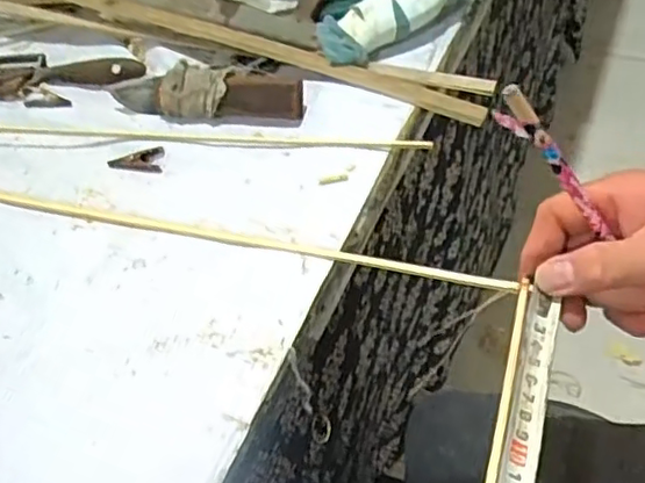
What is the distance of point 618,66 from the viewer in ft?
5.935

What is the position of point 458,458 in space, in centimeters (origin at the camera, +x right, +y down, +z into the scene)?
(10.4, 16.5, 52.7)

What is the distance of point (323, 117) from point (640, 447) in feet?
1.056

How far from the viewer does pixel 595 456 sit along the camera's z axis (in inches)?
18.68

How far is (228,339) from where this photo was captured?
1.247ft

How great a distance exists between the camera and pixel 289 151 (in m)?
0.477

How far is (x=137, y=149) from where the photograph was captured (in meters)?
0.493

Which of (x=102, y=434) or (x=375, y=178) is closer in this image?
(x=102, y=434)

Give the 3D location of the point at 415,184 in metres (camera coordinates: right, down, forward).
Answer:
(0.076, -0.047, 0.562)

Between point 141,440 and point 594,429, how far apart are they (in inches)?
13.05

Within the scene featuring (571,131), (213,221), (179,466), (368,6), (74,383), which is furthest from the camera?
(571,131)

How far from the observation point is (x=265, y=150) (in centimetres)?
48.3

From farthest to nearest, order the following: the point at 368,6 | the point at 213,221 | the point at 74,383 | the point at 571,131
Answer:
the point at 571,131
the point at 368,6
the point at 213,221
the point at 74,383

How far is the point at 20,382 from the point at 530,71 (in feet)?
3.112

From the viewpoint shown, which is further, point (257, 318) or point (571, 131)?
point (571, 131)

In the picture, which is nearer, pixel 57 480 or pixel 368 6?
pixel 57 480

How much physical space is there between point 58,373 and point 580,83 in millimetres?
1641

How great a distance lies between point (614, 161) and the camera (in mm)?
1774

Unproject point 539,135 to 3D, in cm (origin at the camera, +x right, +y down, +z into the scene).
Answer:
(10.2, -5.0, 32.5)

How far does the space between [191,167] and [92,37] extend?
20.6 cm

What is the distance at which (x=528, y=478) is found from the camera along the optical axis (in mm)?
309

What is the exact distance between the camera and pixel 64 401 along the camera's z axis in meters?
0.367

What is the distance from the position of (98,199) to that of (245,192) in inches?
4.13
